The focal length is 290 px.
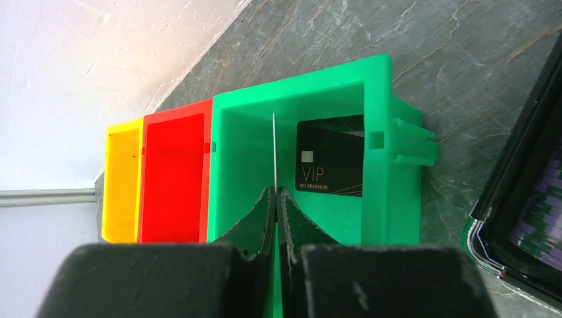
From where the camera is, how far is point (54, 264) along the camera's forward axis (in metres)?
0.625

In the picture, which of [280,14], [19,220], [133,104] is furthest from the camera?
[19,220]

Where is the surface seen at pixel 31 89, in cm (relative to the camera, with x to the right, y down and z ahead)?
(-30.4, -8.6, 34.7)

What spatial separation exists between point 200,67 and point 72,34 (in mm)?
132

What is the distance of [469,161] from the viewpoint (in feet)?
0.518

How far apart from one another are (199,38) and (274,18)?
110 mm

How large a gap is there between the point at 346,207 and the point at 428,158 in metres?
0.074

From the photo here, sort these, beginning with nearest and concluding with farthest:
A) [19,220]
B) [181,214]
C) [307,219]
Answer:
1. [307,219]
2. [181,214]
3. [19,220]

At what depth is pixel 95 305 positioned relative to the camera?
29 mm

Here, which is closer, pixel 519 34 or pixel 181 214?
pixel 519 34

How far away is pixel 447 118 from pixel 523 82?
3.8 centimetres

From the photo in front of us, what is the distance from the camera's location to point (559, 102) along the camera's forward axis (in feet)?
0.353

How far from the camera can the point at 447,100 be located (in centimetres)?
16.7

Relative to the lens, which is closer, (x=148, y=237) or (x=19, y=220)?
(x=148, y=237)

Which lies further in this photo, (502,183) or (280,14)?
(280,14)

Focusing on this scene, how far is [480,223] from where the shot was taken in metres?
0.123

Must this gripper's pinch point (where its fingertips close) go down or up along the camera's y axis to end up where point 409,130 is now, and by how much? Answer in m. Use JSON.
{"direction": "up", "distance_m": 0.030}

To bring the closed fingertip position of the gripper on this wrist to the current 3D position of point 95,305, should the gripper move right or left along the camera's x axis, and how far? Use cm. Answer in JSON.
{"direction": "left", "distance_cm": 1.8}

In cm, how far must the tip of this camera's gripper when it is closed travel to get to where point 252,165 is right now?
6.0

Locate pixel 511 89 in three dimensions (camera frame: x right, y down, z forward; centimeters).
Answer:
(12.0, -3.7, 14.7)

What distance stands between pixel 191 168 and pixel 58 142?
0.328 m

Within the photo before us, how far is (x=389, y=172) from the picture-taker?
0.112 meters

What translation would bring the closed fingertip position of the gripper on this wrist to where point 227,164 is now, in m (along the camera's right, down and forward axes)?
(-0.033, -0.014, 0.040)

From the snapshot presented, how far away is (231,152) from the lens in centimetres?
19.1

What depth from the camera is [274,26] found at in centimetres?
27.1

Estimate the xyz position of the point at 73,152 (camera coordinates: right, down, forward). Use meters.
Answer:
(-0.375, -0.014, 0.517)

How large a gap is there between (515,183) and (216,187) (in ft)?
0.503
